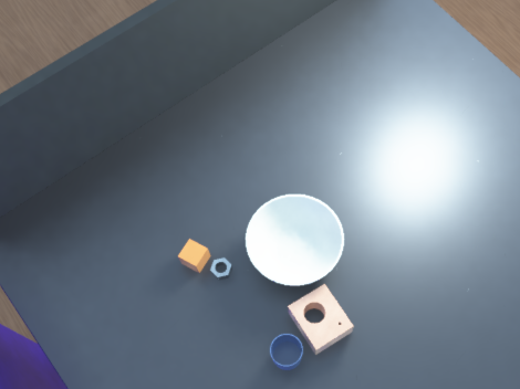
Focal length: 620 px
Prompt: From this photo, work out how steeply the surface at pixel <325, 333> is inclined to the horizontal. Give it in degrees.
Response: Around 0°

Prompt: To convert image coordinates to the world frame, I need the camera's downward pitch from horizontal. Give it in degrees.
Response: Around 64°

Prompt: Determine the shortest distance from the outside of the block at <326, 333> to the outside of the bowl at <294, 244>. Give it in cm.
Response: Around 1.2 cm

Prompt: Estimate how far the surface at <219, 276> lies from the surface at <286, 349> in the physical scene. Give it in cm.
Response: Around 16.7 cm

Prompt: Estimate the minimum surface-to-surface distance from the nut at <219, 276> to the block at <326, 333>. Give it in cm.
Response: Around 12.0 cm

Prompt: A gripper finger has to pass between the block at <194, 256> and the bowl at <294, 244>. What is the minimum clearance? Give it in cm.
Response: Around 7.0 cm

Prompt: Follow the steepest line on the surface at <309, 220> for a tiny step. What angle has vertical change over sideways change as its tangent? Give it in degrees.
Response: Around 46°

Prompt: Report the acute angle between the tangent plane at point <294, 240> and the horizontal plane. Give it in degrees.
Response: Around 0°

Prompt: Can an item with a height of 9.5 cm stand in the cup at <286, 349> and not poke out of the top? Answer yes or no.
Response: No

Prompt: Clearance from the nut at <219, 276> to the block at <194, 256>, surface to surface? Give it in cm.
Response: Around 1.4 cm

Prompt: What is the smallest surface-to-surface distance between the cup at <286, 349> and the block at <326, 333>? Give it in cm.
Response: Around 1.4 cm

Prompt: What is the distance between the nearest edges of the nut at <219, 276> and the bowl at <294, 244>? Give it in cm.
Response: Around 4.4 cm

